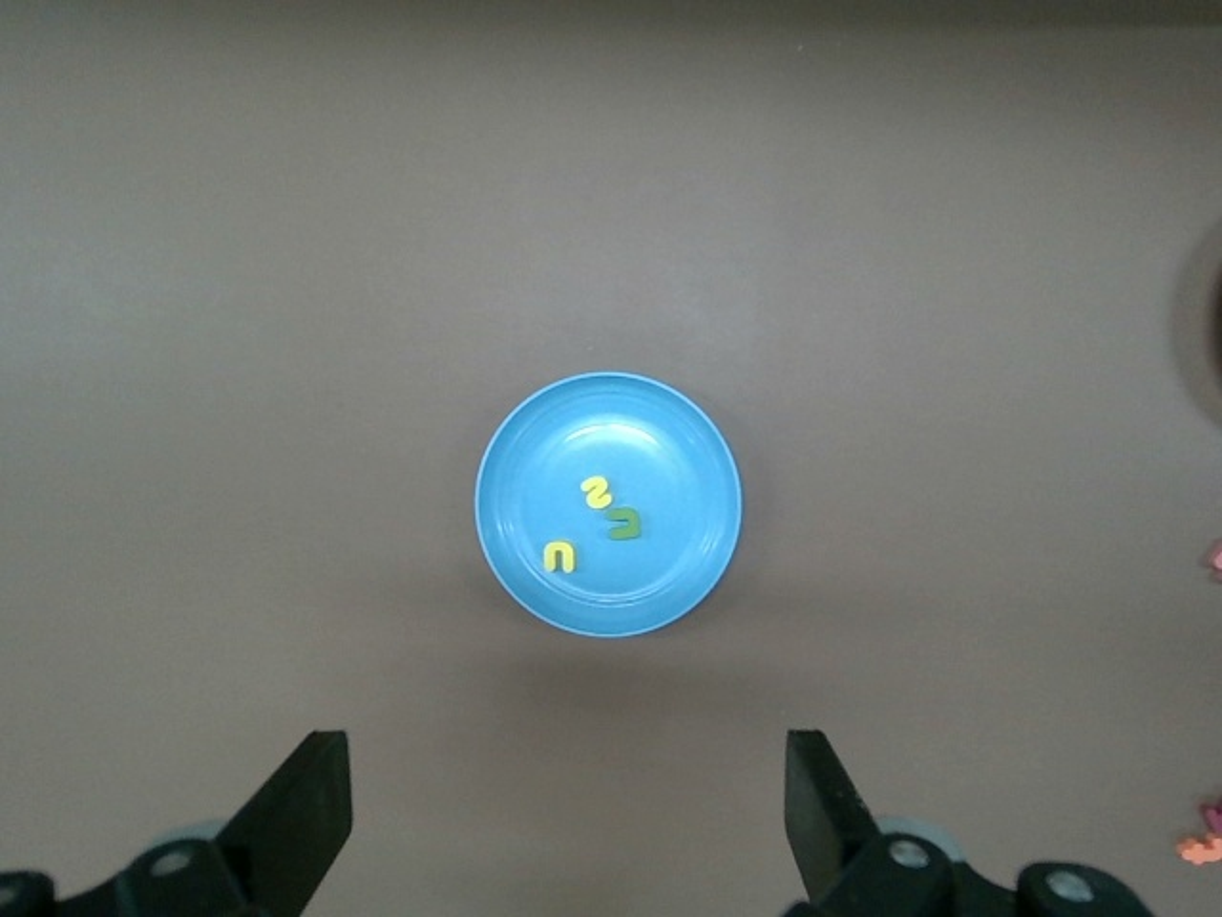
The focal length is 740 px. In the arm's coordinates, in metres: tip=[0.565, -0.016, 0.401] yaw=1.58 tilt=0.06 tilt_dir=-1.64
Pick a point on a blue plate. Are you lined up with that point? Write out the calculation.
Blue plate: at (608, 491)
Where the gripper would land: (637, 504)
Offset right in the picture ≈ -0.023 m
Offset up in the picture ≈ 0.010 m
Picture right, in the arm's axes = (cos(yaw), sin(yaw)) = (cos(1.58), sin(1.58)) = (-0.009, 1.000)
Picture up, in the arm's axes = (-sin(yaw), cos(yaw)) = (-1.000, -0.009)
Move = offset right * picture right + offset up * picture up = -0.023 * (-0.009, 1.000) + 0.010 * (-1.000, -0.009) = (-0.010, -0.023) m
Goal = tip + move = (0.565, -0.016) + (-0.010, -0.023) = (0.555, -0.039) m
Distance to move = sqrt((-0.010)^2 + (-0.023)^2) = 0.025 m
Lined up (within 0.02 m)? 0.025 >= 0.02, so no
